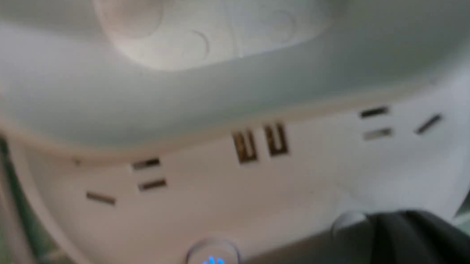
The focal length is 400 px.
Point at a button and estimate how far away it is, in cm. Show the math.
Location: (214, 254)
Edge pixels: (187, 262), (239, 262)
Span in the image = 239 − 187 = 52 px
Real span ≈ 1.5 cm
Depth = focal length × real span ÷ span in the image = 400 × 1.5 ÷ 52 = 11.5 cm
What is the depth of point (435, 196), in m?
0.121
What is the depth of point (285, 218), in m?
0.118
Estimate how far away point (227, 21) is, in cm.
10.3
